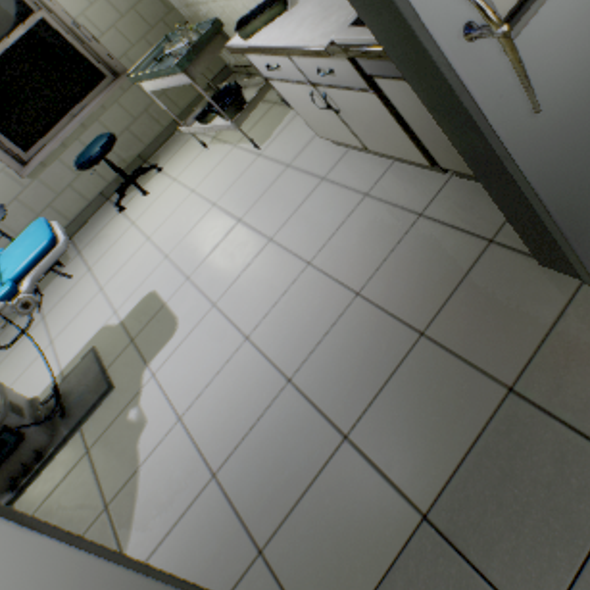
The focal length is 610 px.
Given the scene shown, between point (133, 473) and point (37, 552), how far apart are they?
1.96 meters

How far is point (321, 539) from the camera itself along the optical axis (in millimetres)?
2386

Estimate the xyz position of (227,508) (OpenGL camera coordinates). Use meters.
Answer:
(-0.25, -0.83, -2.79)

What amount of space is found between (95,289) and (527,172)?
4034mm

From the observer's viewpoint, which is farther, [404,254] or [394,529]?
[404,254]

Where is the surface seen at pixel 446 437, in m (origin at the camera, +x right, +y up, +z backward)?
(0.55, -0.48, -2.24)

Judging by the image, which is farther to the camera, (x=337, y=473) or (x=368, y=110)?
(x=368, y=110)

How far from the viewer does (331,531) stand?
2.37 meters

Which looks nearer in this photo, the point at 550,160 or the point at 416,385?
the point at 550,160

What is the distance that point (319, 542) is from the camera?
2383 mm

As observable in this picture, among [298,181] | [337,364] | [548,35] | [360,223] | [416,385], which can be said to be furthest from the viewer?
[298,181]

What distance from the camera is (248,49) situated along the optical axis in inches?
126

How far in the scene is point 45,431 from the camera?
401cm

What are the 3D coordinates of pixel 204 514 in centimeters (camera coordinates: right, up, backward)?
(-35, -87, -287)

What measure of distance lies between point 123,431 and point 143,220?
2214mm

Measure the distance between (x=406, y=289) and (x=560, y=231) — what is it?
0.95 metres

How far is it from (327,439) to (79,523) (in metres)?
1.50

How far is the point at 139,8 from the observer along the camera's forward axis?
5738 millimetres

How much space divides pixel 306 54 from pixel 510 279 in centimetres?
135

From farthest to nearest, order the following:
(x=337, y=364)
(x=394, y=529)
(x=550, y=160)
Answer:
(x=337, y=364) > (x=394, y=529) > (x=550, y=160)

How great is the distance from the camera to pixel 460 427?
222cm

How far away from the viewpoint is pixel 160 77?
4509 millimetres

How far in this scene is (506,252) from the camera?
2.49 meters
